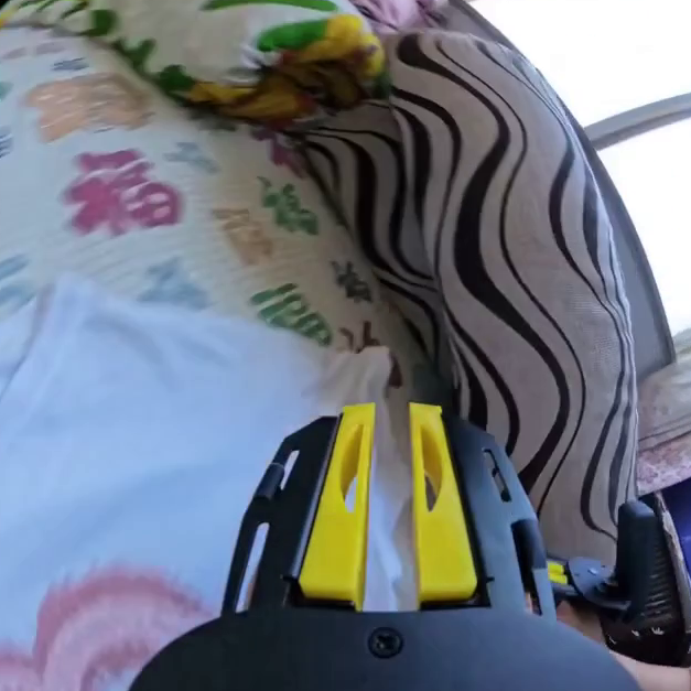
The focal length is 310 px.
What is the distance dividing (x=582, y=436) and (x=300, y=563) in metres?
0.375

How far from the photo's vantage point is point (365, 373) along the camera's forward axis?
36.6cm

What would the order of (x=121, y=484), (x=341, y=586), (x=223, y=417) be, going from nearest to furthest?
1. (x=341, y=586)
2. (x=121, y=484)
3. (x=223, y=417)

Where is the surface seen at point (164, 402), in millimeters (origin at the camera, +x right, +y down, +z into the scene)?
(-126, 35, 196)

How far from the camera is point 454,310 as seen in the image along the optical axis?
35.9 centimetres

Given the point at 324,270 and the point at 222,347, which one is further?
the point at 324,270

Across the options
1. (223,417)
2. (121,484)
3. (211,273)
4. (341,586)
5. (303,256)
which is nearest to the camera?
(341,586)

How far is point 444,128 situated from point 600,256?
9.98 inches

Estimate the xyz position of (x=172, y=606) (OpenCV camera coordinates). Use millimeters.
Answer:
(-109, 142, 125)

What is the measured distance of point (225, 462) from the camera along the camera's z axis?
0.677ft

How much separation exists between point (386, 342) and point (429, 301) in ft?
0.358

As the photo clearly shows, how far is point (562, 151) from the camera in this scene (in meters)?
0.312

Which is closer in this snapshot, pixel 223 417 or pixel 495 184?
pixel 223 417

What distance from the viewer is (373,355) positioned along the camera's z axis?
1.248 ft

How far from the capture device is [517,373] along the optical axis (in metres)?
0.308

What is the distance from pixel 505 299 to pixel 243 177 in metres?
0.372

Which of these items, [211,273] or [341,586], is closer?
[341,586]

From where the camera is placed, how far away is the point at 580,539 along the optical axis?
0.918ft

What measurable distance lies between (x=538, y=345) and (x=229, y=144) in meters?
0.499

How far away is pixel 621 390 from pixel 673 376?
20.69 inches

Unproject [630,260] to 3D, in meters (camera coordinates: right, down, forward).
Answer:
(0.713, -0.259, 0.573)

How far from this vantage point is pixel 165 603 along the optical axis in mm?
124

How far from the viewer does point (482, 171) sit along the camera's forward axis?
0.312 m
